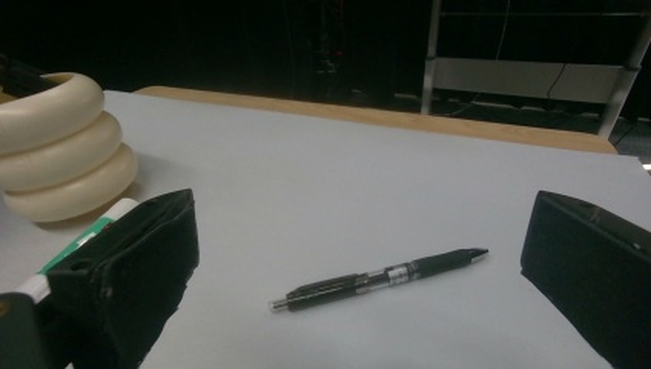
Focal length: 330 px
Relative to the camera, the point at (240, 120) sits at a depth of 1.5 ft.
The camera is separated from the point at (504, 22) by 5.1 ft.
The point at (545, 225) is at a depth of 0.3 ft.
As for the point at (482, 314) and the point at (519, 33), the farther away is the point at (519, 33).
